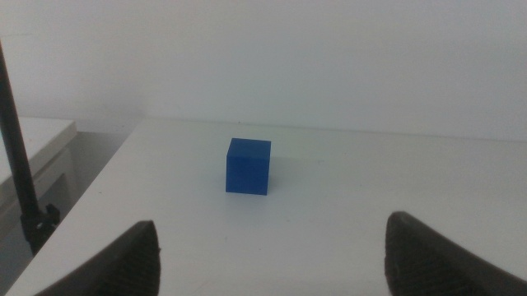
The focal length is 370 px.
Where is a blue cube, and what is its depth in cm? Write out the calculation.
Location: (249, 151)
Edge pixels: (245, 192), (249, 140)
Span in the image = √((249 − 245)² + (192 − 140)²) = 52 px
True span ≈ 6.5 cm
Distance from the camera = focal length × true span ÷ span in the image = 370 × 6.5 ÷ 52 = 46.2 cm
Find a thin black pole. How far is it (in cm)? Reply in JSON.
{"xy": [11, 134], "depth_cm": 41.8}
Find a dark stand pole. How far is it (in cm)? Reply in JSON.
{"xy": [39, 222], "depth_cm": 45.5}
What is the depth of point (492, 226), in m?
0.426
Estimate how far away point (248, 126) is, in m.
0.647
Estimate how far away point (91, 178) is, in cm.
71.1
